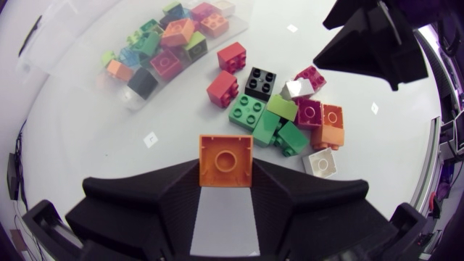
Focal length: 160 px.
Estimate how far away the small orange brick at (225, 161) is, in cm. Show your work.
Physical size: about 3.2 cm
Edges: (199, 161), (251, 161)
Apparent size = 251 - 199 = 52 px
Distance = focal length * physical size / apparent size = 160 * 3.2 / 52 = 9.8 cm
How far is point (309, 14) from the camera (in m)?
0.25
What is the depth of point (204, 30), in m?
0.18
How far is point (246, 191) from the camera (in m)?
0.17
